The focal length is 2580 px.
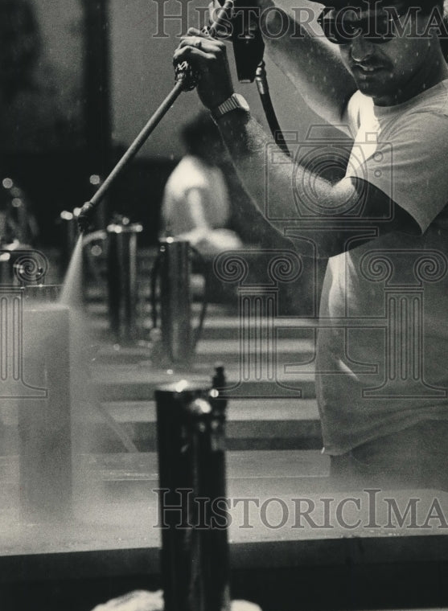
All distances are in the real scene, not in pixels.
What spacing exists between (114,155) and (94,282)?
2.96ft

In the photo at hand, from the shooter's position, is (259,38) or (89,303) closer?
(259,38)

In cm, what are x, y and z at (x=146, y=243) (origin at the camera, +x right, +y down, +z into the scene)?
(-19, -15, 629)

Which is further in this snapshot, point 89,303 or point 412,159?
point 89,303

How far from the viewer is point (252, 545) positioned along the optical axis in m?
5.41

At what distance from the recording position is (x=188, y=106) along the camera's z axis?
17.6 ft

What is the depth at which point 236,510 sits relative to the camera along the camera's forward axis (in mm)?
5480

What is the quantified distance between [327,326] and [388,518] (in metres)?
0.43

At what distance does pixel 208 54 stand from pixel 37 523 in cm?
113

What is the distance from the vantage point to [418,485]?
5.49m

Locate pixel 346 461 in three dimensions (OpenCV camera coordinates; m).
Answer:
(0.26, 0.33, 5.52)

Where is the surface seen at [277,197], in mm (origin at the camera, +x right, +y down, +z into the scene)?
(111, -222, 5287)

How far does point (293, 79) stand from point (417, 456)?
839mm

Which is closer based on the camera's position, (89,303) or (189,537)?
(189,537)

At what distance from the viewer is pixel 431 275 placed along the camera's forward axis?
5.35 metres

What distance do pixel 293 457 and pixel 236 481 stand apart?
14cm

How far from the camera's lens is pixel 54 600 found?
5.37m

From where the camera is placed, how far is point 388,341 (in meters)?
5.41

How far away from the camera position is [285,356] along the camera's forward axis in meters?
5.48

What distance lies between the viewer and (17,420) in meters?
5.57

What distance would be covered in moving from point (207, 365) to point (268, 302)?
1.09ft
